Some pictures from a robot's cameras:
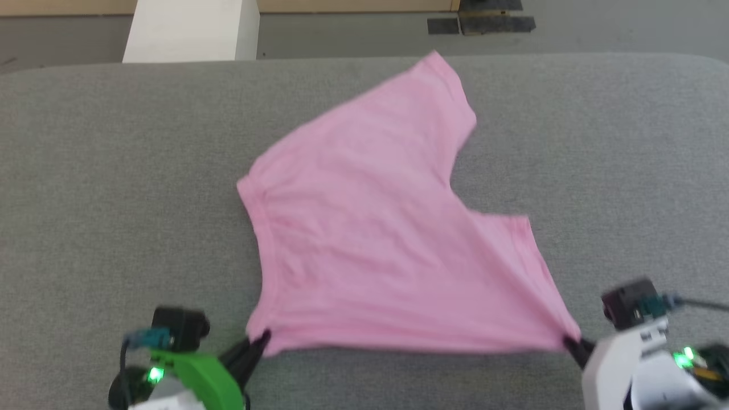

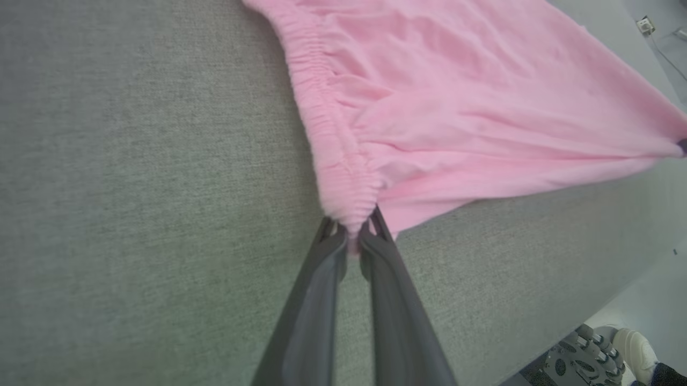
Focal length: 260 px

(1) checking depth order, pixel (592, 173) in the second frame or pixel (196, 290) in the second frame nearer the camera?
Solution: pixel (196, 290) in the second frame
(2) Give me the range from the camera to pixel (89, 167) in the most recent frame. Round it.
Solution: 10 cm
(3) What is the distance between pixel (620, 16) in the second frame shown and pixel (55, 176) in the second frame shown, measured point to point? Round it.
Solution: 59 cm
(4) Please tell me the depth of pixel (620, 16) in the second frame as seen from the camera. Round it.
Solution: 33 cm
